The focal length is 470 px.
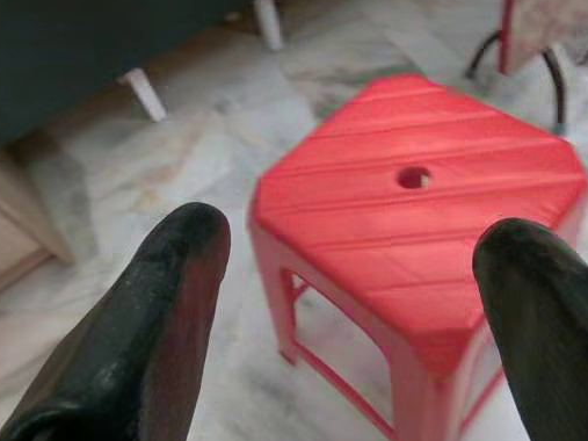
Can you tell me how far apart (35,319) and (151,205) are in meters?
0.322

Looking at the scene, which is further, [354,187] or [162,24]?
[162,24]

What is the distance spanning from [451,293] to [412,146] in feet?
0.576

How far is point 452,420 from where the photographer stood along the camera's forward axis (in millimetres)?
507

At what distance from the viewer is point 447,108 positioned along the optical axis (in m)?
0.518

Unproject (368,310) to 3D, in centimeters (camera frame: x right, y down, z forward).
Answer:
(6.3, 7.6, 39.8)

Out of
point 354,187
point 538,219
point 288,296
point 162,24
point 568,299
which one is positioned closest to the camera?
point 568,299

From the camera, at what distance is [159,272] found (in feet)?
0.239

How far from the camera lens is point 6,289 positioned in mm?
1023

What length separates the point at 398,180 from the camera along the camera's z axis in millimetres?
474

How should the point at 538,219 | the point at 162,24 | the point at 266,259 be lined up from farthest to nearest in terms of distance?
1. the point at 162,24
2. the point at 266,259
3. the point at 538,219

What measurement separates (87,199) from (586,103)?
1.176 meters

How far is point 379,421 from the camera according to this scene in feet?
2.120

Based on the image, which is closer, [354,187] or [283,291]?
[354,187]

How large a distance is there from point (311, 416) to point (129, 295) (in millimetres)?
766

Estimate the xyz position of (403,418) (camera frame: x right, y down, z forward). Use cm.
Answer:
(12.2, 22.0, 51.9)

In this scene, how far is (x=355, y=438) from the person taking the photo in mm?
735

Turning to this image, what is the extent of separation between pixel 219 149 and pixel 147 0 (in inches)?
13.75

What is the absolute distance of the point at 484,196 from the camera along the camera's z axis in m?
0.442

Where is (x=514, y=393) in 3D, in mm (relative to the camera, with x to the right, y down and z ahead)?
(40, 32, 84)

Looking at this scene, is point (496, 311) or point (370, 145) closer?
point (496, 311)

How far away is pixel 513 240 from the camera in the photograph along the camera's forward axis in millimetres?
91

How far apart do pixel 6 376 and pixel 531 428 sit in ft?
3.426
